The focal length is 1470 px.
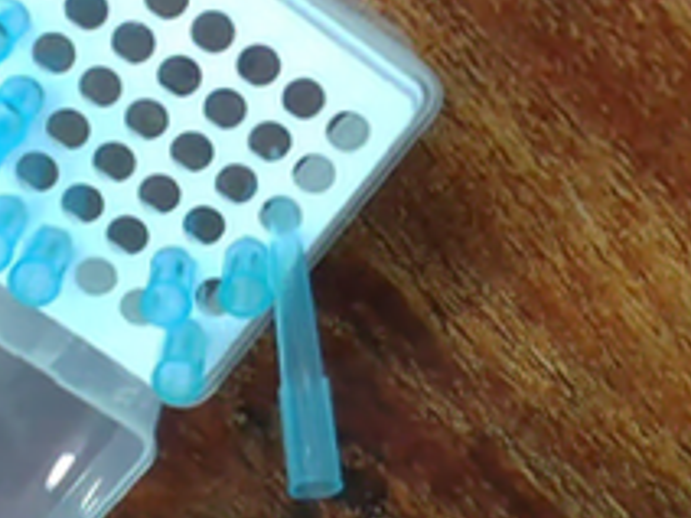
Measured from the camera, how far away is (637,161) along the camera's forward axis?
1.101ft

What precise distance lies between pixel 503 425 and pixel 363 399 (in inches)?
1.35

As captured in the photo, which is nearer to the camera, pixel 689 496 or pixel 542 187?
pixel 542 187

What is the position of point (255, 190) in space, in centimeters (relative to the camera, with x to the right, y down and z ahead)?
(-1.7, -1.3, 27.6)

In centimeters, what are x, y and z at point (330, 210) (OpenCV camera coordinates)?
(-0.3, -0.9, 27.7)

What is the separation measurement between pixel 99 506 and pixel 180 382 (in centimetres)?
8.3

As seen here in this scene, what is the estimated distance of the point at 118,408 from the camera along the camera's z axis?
0.30 meters

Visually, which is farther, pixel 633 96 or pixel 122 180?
pixel 633 96

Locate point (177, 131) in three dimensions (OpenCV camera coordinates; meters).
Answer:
(-0.031, -0.024, 0.271)

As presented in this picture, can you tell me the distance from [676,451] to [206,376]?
13.3 centimetres

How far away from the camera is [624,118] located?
33.2 cm

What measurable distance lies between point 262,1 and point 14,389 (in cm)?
12.9

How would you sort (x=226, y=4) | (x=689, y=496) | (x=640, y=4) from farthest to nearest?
(x=689, y=496) → (x=640, y=4) → (x=226, y=4)

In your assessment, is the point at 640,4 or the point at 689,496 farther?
the point at 689,496

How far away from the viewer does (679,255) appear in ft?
1.13

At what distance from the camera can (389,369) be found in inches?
13.84

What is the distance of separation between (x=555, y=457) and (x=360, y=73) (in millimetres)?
132

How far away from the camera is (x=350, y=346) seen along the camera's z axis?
0.35 m

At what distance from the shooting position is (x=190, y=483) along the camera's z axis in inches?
14.16

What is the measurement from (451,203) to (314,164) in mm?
70

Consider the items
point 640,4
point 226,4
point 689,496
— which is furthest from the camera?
point 689,496

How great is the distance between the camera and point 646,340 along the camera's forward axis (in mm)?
351

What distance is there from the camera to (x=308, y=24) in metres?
0.27
